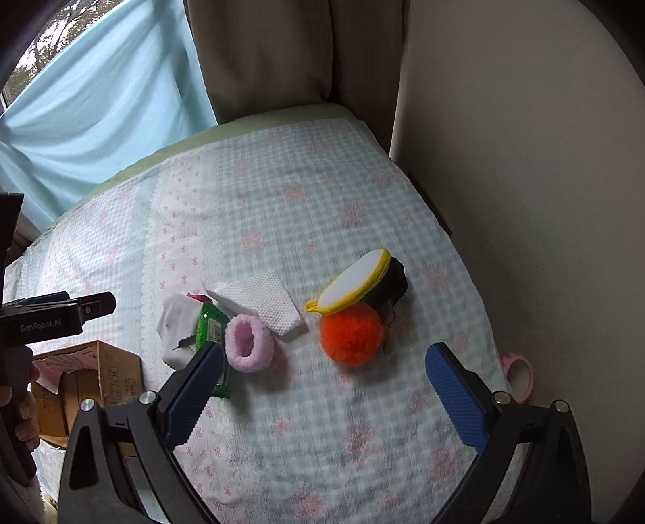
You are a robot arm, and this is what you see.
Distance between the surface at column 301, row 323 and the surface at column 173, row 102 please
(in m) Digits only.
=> 0.933
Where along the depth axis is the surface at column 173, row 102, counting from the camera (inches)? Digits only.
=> 24.4
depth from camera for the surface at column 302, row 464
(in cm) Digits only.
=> 24.2
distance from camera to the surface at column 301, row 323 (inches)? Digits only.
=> 12.5
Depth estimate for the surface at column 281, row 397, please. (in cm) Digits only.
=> 28.7
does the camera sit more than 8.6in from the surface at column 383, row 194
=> yes
